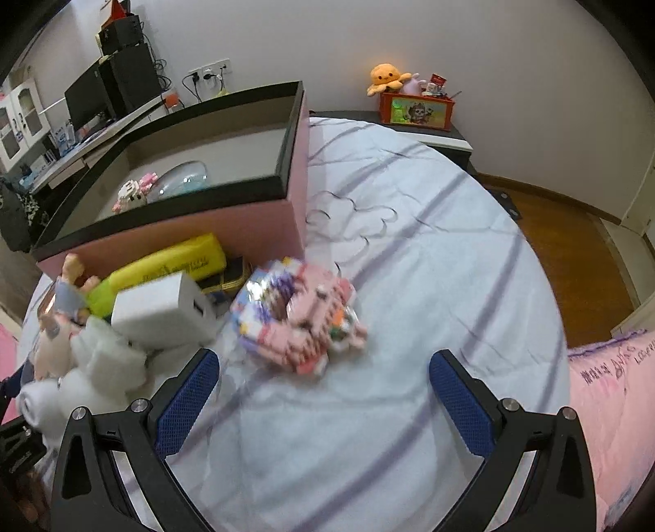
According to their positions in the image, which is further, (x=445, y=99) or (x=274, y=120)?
(x=445, y=99)

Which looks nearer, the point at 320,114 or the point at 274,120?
the point at 274,120

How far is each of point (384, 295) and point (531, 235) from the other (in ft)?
4.83

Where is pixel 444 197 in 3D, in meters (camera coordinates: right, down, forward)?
(0.093, -0.064, 0.169)

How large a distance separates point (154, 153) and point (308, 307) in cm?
35.1

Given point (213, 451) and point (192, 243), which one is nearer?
point (213, 451)

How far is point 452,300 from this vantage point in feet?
0.40

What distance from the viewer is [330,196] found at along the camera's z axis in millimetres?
177

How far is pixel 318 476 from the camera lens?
0.08 meters

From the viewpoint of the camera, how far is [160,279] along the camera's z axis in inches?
4.18

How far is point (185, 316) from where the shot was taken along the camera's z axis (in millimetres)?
104

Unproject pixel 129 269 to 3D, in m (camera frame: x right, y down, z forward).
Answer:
(-0.108, -0.006, 0.111)

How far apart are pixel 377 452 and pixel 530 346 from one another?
9.9 cm

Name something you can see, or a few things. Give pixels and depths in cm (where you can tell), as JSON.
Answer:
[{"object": "pink quilt", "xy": [606, 401]}, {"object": "yellow case", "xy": [172, 266], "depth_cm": 11.3}]

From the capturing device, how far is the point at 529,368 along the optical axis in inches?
3.70

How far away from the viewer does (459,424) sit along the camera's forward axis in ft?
0.24

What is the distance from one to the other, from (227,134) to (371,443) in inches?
13.65

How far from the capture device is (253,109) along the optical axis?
25.1 cm
